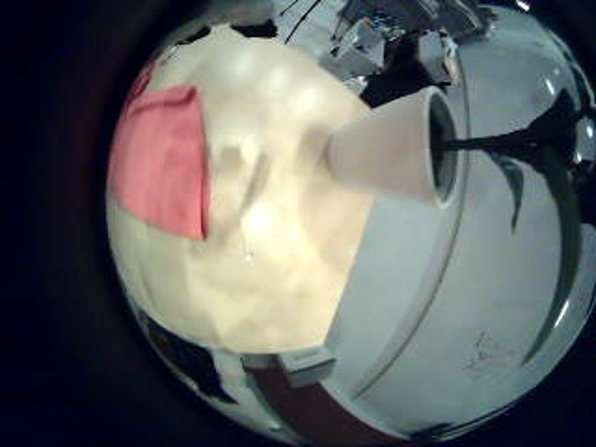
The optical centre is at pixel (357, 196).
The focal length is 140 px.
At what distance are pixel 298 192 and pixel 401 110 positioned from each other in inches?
8.72

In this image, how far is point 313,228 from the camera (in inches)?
11.29

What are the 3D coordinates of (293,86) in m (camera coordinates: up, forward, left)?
(0.217, 0.213, 0.126)

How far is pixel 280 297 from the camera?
0.803 feet

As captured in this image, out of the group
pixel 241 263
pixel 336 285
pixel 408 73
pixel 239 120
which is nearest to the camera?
pixel 239 120

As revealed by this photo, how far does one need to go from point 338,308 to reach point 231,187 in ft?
3.644

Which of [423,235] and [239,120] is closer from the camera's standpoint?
[239,120]

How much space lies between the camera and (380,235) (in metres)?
0.840

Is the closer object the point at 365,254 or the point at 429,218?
the point at 429,218

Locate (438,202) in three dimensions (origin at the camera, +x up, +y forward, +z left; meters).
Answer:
(-0.007, 0.169, -0.107)

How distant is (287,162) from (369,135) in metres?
0.156

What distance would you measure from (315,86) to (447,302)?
3.018 ft

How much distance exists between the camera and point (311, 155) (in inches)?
10.44

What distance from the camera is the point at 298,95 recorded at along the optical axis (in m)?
0.225

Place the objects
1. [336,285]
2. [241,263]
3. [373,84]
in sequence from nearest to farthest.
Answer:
[241,263] → [336,285] → [373,84]

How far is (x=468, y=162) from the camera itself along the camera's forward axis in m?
0.600

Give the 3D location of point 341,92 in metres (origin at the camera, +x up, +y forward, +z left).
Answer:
(0.249, 0.283, 0.038)

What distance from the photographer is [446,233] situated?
1.957ft

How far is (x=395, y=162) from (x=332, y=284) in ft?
1.126

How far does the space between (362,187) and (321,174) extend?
97 millimetres

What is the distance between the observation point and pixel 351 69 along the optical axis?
81.9 cm

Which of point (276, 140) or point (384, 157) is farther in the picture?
point (276, 140)

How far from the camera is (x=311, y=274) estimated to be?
0.964 ft
